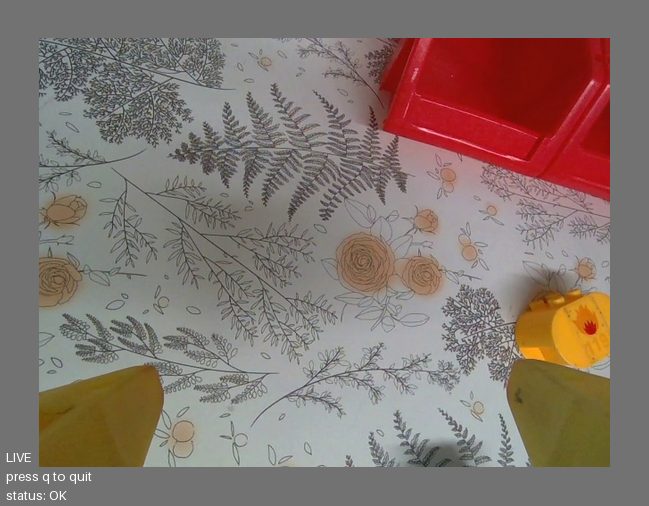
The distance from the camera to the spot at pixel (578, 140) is 22.9 cm.
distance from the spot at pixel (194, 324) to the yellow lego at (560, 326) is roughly 21.9 cm
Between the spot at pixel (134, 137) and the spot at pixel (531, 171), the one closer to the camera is the spot at pixel (134, 137).
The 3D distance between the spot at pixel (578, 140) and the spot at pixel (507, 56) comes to 12.0 cm.
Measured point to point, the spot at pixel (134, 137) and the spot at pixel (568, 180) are 29.4 cm apart.
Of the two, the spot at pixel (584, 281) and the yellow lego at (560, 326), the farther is the spot at pixel (584, 281).
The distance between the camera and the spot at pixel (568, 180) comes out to 24.6 cm.
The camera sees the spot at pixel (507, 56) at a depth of 30.0 cm.
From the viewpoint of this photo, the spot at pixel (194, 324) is 19.1 cm away.
